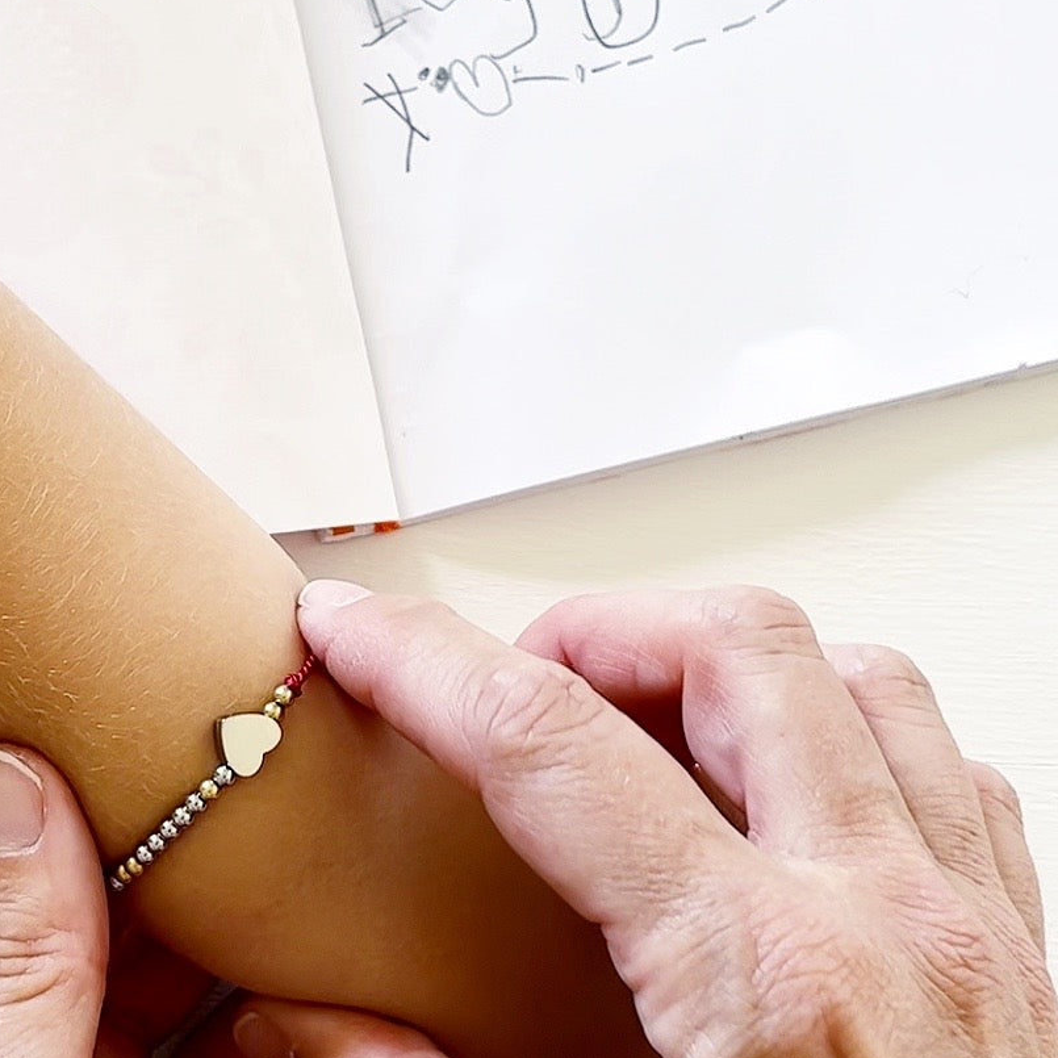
pixel column 642, row 427 camera distance (metres): 0.348
depth to the beaded bracelet (metres): 0.281
depth of pixel column 944, row 105 (metres): 0.351
pixel column 66, row 818 distance from viewpoint (metres): 0.279
pixel column 642, row 427–the beaded bracelet at column 237, row 765 distance (metres): 0.105
pixel column 183, row 4 distance from viewpoint (metres): 0.339
distance pixel column 183, row 4 to pixel column 66, row 818 (metres): 0.139
